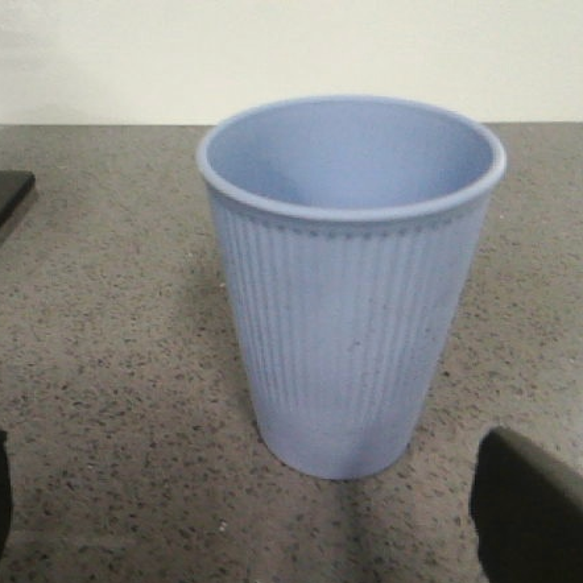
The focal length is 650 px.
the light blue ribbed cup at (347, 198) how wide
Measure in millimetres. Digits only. 67
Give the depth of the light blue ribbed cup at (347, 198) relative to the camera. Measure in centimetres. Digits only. 21.7
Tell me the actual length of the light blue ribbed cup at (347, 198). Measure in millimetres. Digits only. 112
